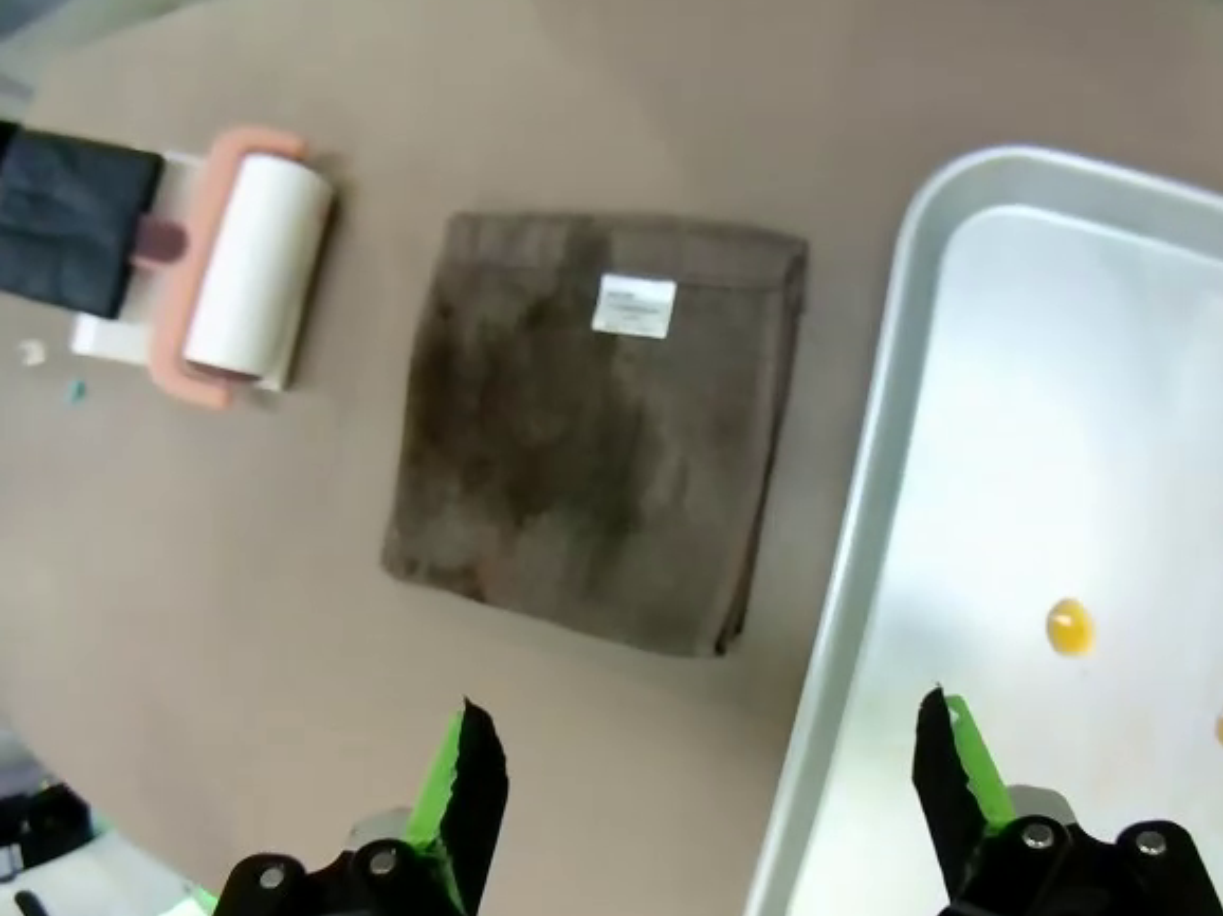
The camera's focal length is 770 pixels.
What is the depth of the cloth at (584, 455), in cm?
31.8
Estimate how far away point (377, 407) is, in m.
0.344
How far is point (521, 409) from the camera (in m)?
0.315
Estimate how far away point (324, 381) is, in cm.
35.4
